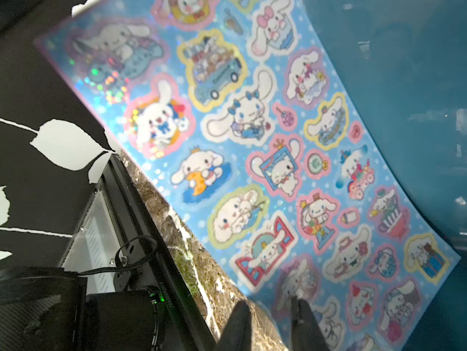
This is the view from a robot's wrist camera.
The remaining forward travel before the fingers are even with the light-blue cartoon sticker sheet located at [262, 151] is 0.03 m.
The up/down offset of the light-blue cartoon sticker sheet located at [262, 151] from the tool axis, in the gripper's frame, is 0.05 m up.
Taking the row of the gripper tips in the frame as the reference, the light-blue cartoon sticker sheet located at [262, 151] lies above it.
